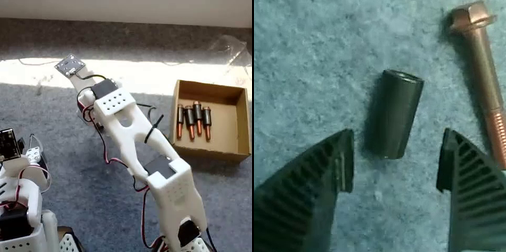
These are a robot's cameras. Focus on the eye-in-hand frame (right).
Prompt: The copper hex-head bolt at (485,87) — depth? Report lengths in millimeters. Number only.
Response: 164

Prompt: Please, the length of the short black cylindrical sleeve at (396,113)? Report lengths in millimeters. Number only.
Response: 36

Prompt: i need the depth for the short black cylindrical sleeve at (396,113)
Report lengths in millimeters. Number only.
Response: 157

